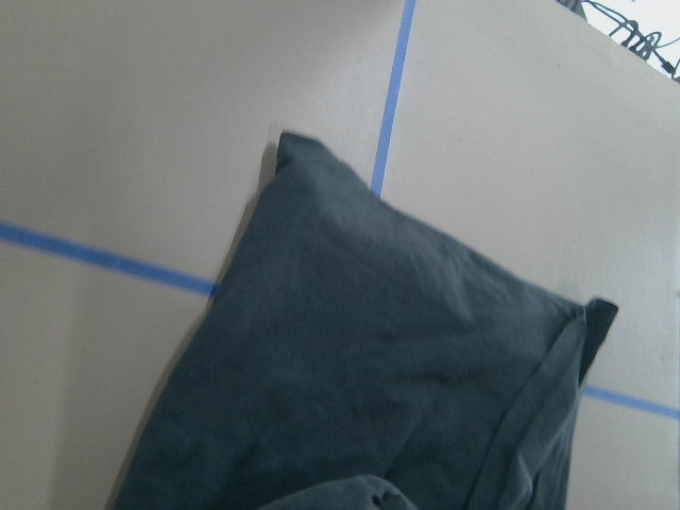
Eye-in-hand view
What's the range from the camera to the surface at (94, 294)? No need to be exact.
30 centimeters
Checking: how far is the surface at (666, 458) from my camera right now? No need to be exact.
48 centimeters
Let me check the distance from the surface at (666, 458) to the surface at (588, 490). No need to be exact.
11 centimeters
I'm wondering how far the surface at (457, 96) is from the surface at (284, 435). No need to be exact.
33 centimeters
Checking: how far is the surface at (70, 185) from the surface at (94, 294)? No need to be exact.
7 centimeters
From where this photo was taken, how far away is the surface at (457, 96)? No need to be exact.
45 centimeters
